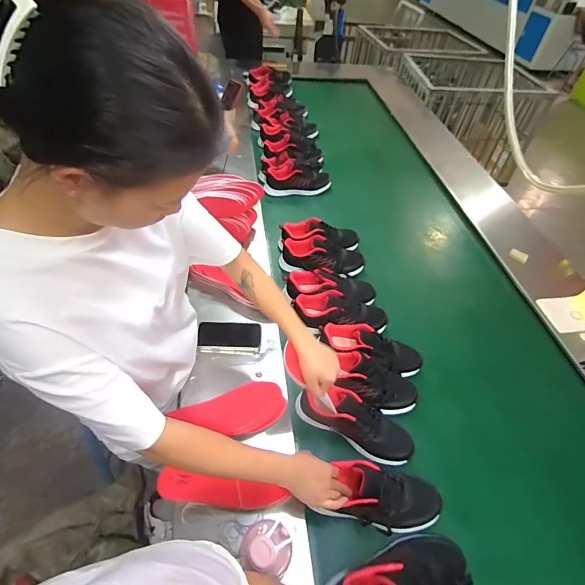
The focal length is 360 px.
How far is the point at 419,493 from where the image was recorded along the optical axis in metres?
0.70

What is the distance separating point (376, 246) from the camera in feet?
4.49

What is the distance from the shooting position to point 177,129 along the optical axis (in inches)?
13.63

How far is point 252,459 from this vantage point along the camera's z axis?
0.60 meters

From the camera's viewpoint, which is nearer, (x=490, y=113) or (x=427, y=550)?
(x=427, y=550)

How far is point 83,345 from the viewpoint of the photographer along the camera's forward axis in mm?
494

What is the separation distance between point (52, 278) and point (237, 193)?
26.89 inches

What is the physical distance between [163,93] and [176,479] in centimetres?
64.2

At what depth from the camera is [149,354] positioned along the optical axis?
0.63 metres

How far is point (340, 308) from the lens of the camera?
923 mm

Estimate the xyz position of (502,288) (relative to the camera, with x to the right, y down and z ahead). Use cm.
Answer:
(68.7, -1.2, 119.2)

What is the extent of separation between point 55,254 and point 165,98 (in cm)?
25.7

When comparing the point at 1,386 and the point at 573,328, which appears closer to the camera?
the point at 573,328

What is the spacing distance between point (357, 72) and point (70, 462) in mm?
2720

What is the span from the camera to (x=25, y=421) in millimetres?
1422

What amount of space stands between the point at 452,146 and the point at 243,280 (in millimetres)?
1573

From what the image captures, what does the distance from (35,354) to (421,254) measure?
121.0 cm

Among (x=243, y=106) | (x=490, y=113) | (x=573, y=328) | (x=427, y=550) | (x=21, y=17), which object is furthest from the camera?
(x=490, y=113)

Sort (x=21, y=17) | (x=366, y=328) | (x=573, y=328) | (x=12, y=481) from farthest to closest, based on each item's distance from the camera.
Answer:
(x=12, y=481)
(x=573, y=328)
(x=366, y=328)
(x=21, y=17)

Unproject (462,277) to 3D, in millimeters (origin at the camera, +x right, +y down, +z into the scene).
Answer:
(587, -53, 1255)

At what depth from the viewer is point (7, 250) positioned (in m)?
0.42

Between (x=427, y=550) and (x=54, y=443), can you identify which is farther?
(x=54, y=443)

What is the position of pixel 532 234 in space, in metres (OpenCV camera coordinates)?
(0.985, -0.237, 1.494)
